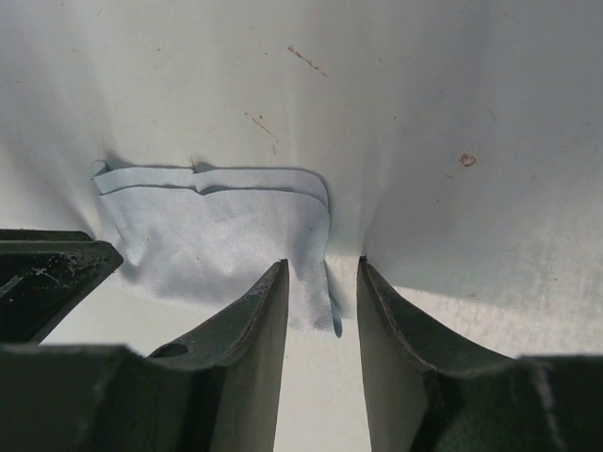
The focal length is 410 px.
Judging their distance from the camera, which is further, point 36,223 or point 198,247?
point 36,223

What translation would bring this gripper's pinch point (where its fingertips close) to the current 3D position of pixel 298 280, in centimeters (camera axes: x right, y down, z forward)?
(-0.9, 0.5, 1.8)

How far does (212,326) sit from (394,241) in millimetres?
74

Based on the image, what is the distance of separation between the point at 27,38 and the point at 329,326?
0.584 feet

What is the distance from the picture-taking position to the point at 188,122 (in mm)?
159

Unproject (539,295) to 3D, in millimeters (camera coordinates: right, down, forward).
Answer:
(75, 22, 124)

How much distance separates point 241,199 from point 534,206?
0.340 ft

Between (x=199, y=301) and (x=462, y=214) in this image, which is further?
(x=199, y=301)

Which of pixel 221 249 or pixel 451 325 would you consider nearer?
pixel 451 325

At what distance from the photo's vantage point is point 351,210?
0.142m

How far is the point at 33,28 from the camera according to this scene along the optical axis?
0.176 m

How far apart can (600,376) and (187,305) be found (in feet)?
0.644

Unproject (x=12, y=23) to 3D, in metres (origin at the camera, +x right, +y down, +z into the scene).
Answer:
(-0.123, -0.087, 0.180)

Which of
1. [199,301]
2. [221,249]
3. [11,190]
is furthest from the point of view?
[11,190]

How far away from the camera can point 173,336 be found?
8.96 inches

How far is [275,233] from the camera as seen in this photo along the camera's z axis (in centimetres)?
16.2

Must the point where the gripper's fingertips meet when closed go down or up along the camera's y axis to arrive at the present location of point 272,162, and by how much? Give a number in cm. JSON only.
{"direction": "up", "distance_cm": 4.0}

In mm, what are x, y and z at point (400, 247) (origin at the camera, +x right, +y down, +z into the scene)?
(35, 7, 139)

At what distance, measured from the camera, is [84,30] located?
0.163 meters

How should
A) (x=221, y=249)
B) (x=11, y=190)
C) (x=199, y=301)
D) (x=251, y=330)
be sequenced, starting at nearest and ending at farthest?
(x=251, y=330) → (x=221, y=249) → (x=199, y=301) → (x=11, y=190)

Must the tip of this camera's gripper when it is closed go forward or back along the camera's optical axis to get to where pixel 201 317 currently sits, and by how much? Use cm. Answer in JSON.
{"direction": "forward", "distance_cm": 5.8}

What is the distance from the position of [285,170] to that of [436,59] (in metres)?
0.063

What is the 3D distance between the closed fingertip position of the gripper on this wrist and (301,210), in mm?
24

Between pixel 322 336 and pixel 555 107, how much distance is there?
0.401 feet

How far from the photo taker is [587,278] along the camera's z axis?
0.376ft

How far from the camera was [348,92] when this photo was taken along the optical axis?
0.410 feet

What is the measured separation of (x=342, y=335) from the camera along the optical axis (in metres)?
0.170
